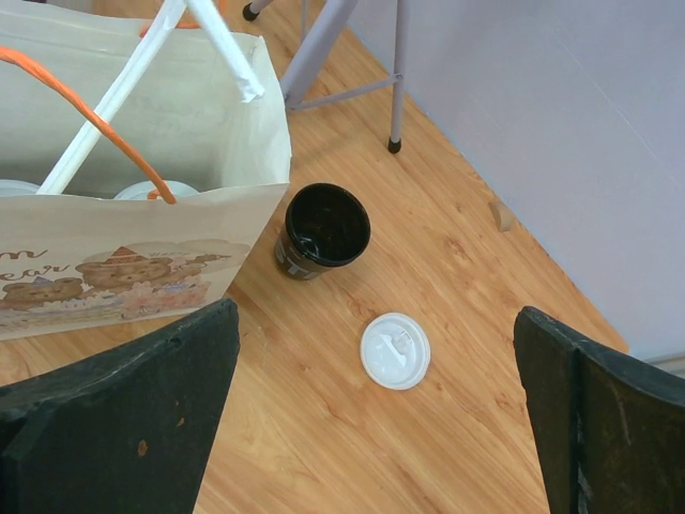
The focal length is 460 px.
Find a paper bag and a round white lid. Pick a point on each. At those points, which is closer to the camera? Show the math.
Paper bag: pixel (69, 261), depth ≈ 28.0 cm
Round white lid: pixel (393, 342), depth ≈ 56.9 cm
Depths: 28.0 < 56.9
Answer: paper bag
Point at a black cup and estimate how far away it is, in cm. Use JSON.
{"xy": [323, 238], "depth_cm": 53.7}
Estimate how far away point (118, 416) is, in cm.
8.4
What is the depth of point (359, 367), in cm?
54.2
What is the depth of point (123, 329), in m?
0.435
